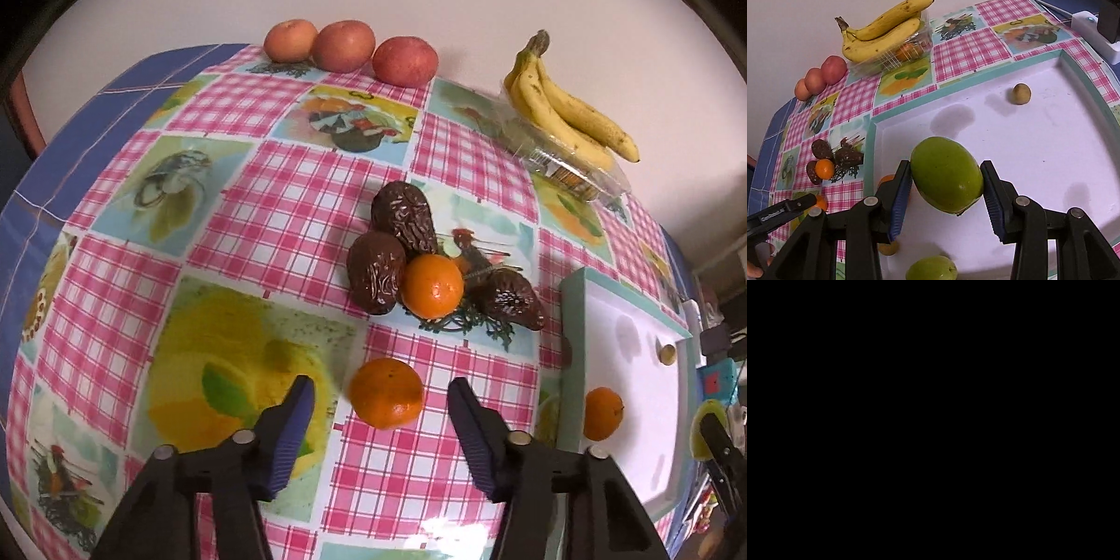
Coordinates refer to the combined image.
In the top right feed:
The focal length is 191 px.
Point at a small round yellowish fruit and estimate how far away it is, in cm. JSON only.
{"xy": [1022, 94], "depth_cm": 20.5}
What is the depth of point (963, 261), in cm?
15.0
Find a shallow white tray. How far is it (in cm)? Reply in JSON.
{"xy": [1084, 151], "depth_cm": 16.1}
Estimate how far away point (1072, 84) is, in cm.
20.4
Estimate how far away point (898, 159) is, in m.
0.245
